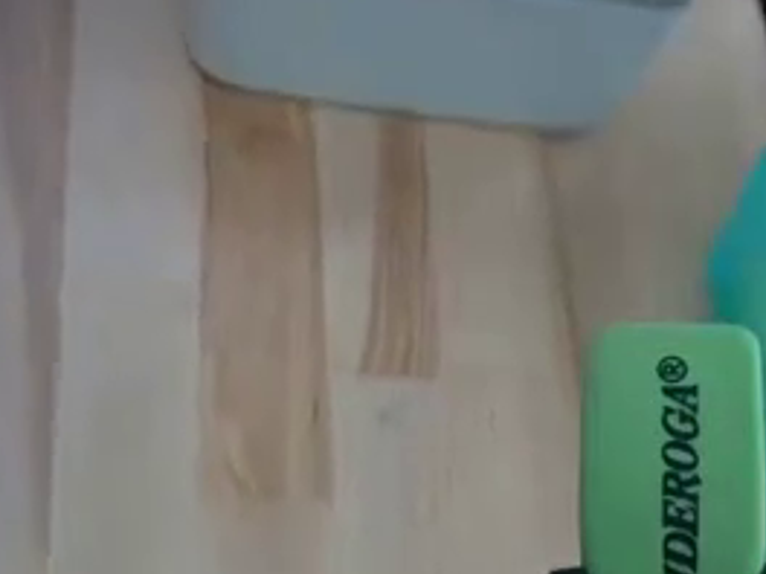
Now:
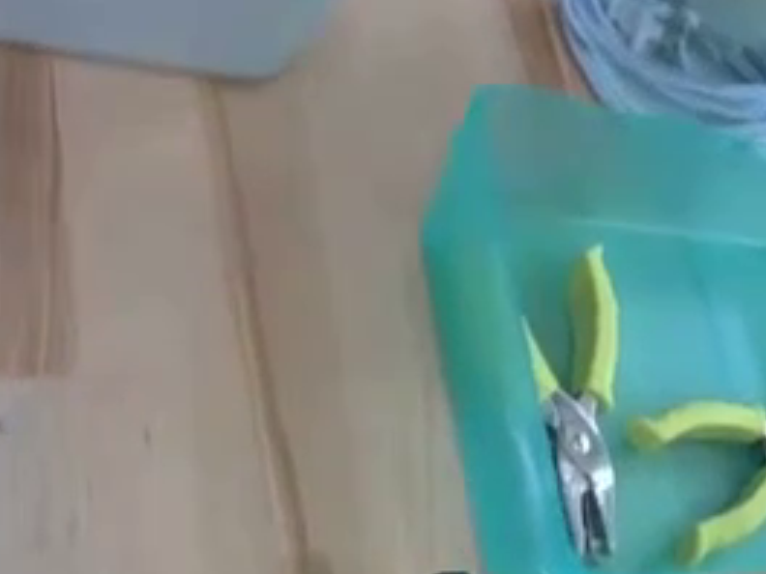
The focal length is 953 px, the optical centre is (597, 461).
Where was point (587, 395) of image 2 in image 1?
out of view
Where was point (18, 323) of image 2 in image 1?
[400, 334]
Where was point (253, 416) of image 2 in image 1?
[572, 417]
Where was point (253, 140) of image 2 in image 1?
[572, 185]
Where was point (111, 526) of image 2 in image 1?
[465, 501]
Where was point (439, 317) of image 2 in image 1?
hidden
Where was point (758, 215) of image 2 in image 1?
out of view
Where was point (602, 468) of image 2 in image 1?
out of view
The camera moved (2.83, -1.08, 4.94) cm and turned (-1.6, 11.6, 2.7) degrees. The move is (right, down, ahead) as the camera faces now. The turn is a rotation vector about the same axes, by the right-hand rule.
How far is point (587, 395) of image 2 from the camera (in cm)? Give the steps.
Same point in image 1: out of view, so can't triangulate
Depth ≈ 37.5 cm
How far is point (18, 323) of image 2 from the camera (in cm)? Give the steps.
Same point in image 1: (400, 334)
Lens distortion: small
With the camera's turn undone = (400, 334) rotated by (1.6, -11.6, -2.7) degrees = (179, 312)
Shift in x = 179 - 18 = 161 px
Pixels from centre = 179 - 597 = -418 px
Depth = (focal length · move right - pixels from centre · move ahead) / shift = (953 · 2.83 - (-418) · 4.94) / 161 = (2696.99 - (-2064.92)) / 161 = 4761.91 / 161 = 29.6 cm
